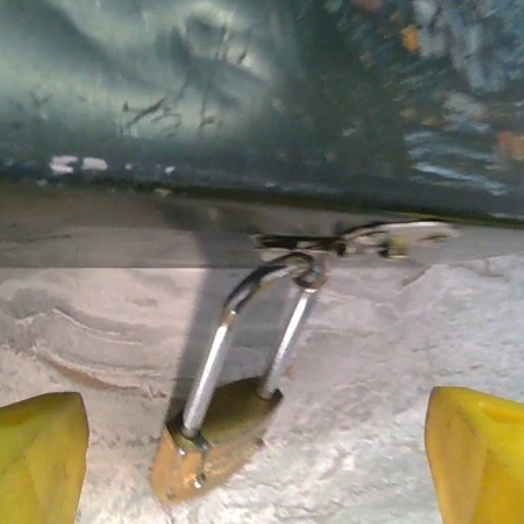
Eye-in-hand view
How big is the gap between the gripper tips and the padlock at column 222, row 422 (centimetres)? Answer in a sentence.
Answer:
The gap from the gripper tips to the padlock at column 222, row 422 is around 2.8 centimetres.
